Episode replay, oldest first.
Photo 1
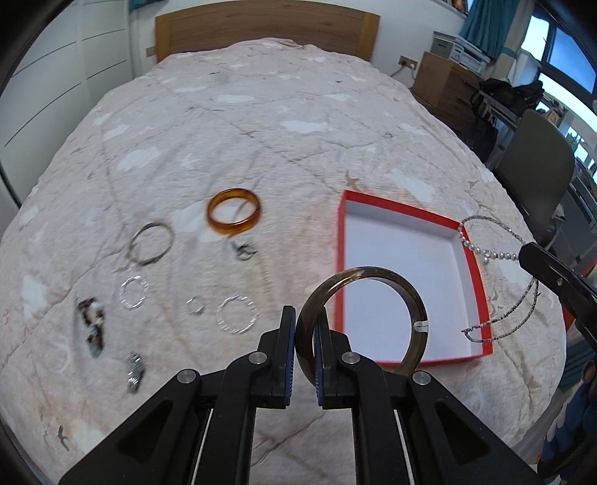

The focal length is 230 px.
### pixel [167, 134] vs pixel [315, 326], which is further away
pixel [167, 134]

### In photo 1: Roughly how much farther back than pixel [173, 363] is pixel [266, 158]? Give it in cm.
18.4

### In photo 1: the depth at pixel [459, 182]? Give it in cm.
42.9

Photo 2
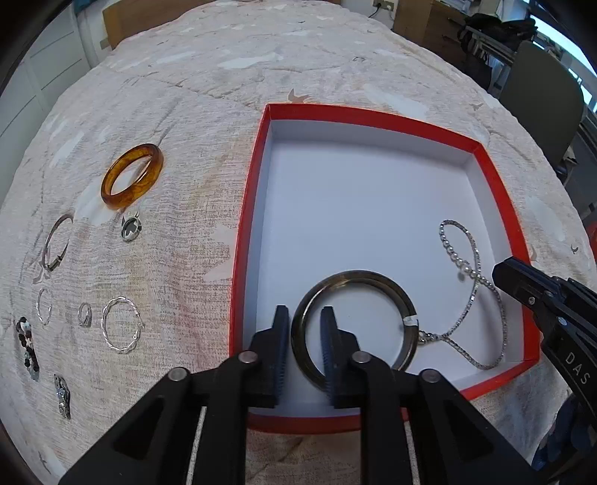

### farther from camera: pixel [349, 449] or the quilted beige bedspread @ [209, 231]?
quilted beige bedspread @ [209, 231]

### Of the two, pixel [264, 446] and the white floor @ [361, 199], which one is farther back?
white floor @ [361, 199]

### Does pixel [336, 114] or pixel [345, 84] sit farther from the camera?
pixel [345, 84]

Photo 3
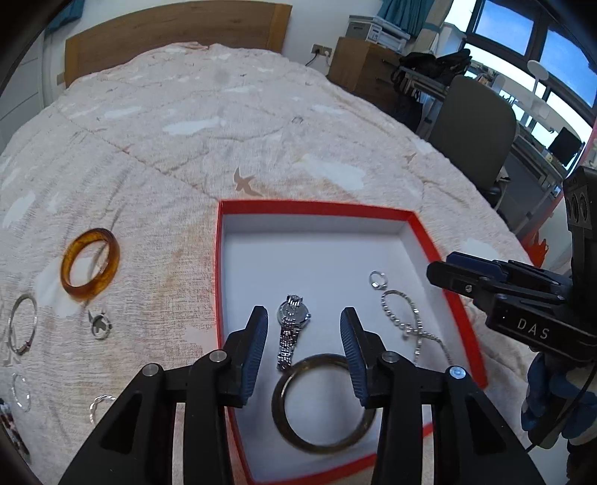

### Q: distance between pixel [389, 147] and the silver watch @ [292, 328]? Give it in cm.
42.1

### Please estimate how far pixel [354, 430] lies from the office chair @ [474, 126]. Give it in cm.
113.6

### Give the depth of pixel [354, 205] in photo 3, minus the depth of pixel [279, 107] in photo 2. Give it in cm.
6.3

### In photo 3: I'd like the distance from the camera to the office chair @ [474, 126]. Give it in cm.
68.1

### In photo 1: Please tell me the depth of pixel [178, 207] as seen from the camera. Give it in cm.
28.4

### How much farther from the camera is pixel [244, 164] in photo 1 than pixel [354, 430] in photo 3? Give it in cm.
22.5

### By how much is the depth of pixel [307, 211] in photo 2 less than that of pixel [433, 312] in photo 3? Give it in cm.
5.1

